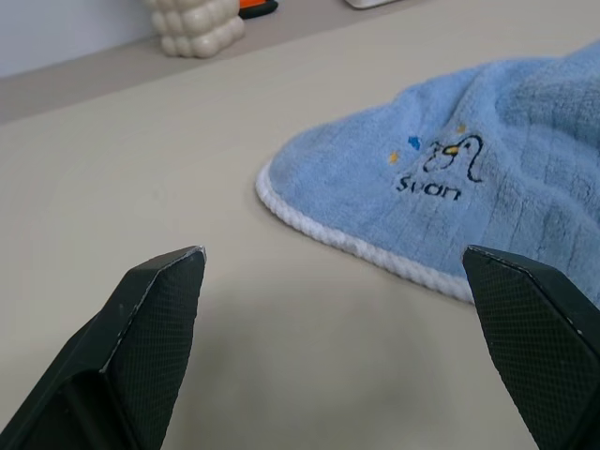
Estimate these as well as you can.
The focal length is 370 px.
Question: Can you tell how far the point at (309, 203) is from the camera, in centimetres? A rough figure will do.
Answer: Estimated at 20 cm.

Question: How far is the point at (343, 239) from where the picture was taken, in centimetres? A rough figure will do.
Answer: It's about 18 cm away.

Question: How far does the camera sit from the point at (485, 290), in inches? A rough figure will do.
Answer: About 4 in from the camera.

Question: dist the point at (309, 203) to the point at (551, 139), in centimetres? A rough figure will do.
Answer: I'd say 13 cm.

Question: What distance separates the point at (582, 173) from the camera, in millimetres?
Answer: The depth is 174 mm.

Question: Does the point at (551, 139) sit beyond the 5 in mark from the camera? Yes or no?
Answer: yes

